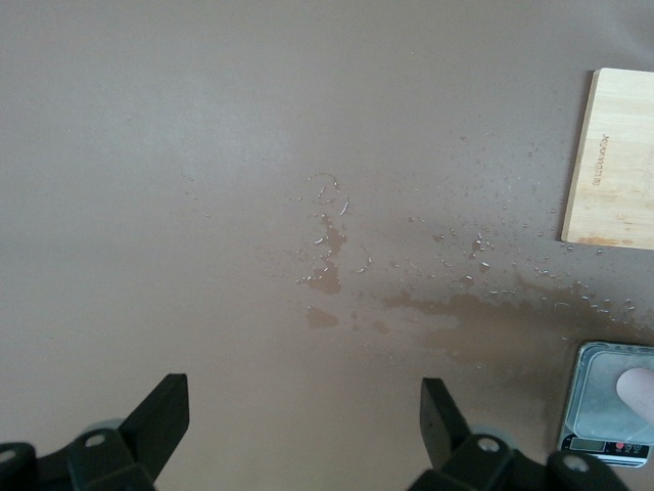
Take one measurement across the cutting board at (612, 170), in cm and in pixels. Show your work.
True size ≈ 23.9 cm
Endpoints: (607, 244), (621, 70)
Size in pixels = √((621 - 607)² + (244 - 70)²) = 175 px
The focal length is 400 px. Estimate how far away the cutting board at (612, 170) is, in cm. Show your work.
Distance = focal length · true size / size in pixels = 400 · 23.9 / 175 = 54.6 cm
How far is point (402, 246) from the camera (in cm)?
58.7
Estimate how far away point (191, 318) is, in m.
0.60
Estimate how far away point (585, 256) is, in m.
0.59
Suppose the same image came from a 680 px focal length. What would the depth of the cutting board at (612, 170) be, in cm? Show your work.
Distance = focal length · true size / size in pixels = 680 · 23.9 / 175 = 92.9 cm
